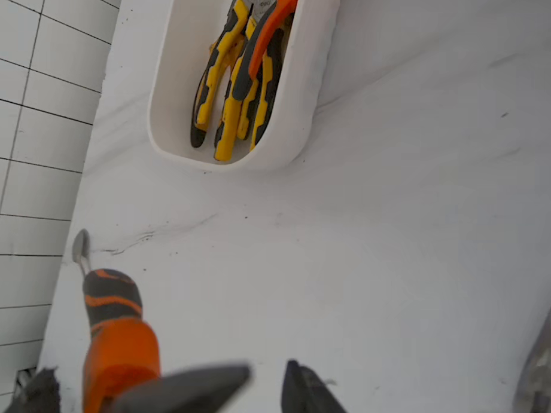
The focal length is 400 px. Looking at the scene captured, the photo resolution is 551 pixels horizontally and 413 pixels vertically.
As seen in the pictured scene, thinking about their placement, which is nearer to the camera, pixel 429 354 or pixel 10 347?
pixel 429 354

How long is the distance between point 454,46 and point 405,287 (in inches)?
5.97

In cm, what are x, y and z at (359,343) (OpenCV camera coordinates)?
(5.2, 8.6, 31.1)

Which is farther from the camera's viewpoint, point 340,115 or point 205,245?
point 205,245

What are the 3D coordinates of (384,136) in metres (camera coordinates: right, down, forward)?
(0.074, -0.049, 0.316)

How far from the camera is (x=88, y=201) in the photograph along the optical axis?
564 mm

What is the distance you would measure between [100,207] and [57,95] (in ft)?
0.67

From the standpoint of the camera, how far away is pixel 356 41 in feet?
1.10

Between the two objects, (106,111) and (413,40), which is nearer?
(413,40)

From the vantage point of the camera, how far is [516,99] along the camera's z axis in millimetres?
274

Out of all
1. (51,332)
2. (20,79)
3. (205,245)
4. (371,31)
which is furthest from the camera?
(51,332)

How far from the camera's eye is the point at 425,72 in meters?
0.30

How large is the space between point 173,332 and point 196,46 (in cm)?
28.2

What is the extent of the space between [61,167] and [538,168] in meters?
0.61

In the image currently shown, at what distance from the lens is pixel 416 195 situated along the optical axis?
300mm

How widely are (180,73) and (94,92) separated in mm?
328

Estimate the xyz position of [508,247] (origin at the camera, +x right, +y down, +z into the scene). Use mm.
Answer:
(125, 19, 270)

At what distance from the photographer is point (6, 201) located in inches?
21.86

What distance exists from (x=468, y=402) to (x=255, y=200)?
0.19m

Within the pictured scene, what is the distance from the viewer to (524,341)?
263 mm

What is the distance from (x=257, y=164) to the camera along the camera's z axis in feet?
1.03

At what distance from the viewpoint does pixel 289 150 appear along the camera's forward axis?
0.33 meters

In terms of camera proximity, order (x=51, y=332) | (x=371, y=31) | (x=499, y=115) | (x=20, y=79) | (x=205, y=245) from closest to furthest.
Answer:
(x=499, y=115), (x=371, y=31), (x=205, y=245), (x=20, y=79), (x=51, y=332)
